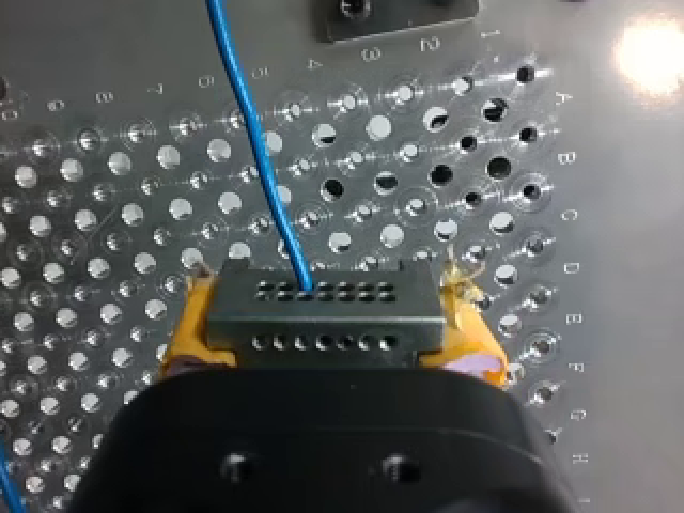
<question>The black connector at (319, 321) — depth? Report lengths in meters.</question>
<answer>The camera is 0.112 m from the black connector at (319, 321).</answer>
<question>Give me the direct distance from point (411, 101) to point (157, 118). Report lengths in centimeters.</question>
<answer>Estimated: 9.6 cm.</answer>
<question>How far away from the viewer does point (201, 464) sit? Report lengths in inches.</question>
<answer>Roughly 2.9 in.</answer>
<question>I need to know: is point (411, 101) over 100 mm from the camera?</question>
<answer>yep</answer>
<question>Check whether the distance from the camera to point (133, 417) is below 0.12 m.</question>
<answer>yep</answer>
